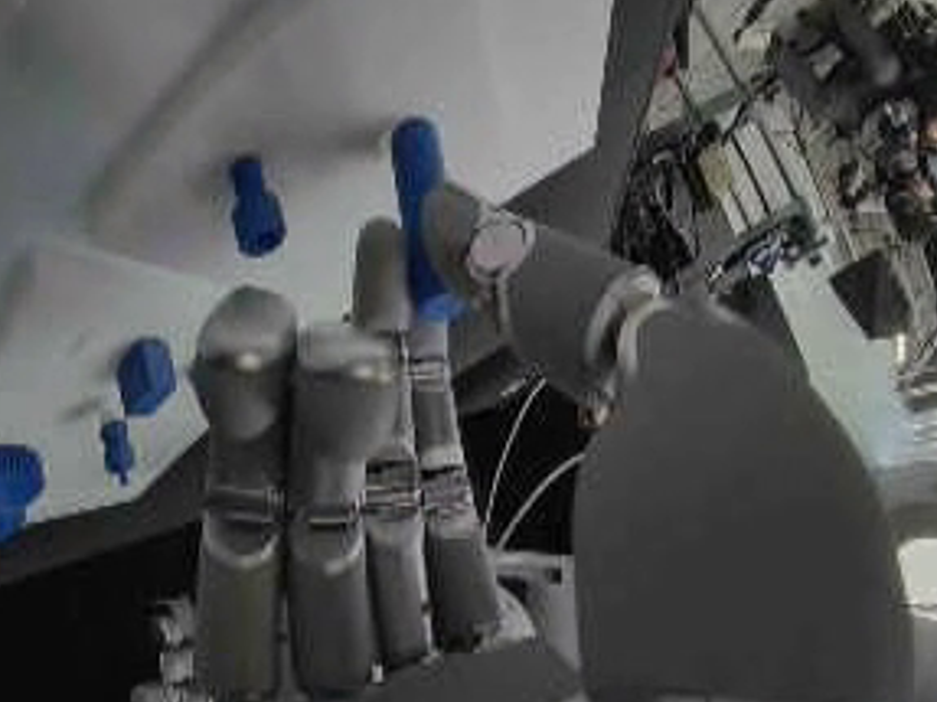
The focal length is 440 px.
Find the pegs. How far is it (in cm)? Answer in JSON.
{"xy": [259, 204], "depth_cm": 9.7}
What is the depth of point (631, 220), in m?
1.257
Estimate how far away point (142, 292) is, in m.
0.115
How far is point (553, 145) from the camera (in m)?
0.204
